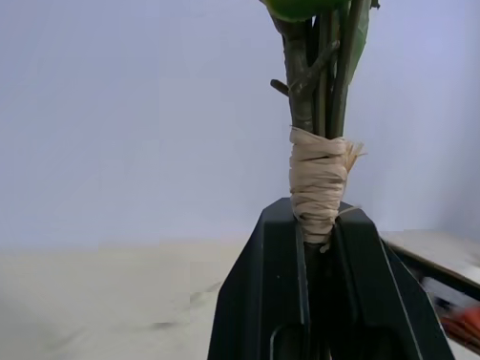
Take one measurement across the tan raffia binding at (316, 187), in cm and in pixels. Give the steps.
Physical span ~ 1.2 cm
Opposite edges: (289, 178), (342, 196)
Apparent span = sqrt((342 - 289)**2 + (196 - 178)**2) = 56 px
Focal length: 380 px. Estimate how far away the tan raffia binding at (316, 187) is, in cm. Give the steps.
Depth = focal length * physical span / apparent span = 380 * 1.2 / 56 = 8.1 cm
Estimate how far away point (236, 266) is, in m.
0.069
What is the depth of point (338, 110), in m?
0.074
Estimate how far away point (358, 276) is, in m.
0.064
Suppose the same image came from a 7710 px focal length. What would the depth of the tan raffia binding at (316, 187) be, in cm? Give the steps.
Depth = focal length * physical span / apparent span = 7710 * 1.2 / 56 = 165.2 cm
